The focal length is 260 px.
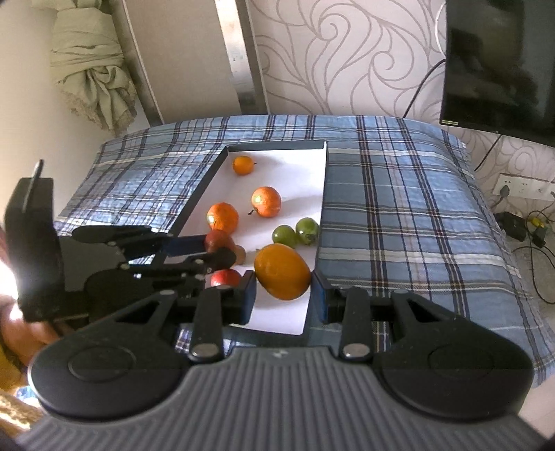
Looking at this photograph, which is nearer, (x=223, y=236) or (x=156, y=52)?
(x=223, y=236)

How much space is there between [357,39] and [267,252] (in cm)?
59.2

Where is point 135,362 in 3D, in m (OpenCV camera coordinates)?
(-0.033, 0.034, 0.044)

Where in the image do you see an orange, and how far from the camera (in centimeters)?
(282, 276), 13.9 centimeters

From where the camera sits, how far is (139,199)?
43.7cm

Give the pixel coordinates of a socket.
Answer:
[522,187]

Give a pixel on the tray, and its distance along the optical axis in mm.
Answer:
(278, 146), 417 mm

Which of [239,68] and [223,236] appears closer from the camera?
[223,236]

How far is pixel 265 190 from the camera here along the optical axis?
12.54 inches

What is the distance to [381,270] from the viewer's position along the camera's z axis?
0.255m

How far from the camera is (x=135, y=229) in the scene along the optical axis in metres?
0.225

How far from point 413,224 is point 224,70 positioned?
57.2 cm

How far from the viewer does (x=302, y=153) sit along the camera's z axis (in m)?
0.412

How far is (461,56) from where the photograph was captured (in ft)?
1.223

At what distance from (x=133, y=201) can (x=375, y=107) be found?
618 mm

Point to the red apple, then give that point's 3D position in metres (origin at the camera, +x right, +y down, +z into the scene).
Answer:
(217,239), at (-0.063, 0.026, 0.249)

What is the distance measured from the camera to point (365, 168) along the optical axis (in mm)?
394

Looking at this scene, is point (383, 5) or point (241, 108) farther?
point (241, 108)

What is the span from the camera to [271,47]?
0.561 meters

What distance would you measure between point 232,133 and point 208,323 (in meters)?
0.523

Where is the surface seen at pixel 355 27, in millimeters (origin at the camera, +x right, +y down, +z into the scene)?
(175, -440, 476)
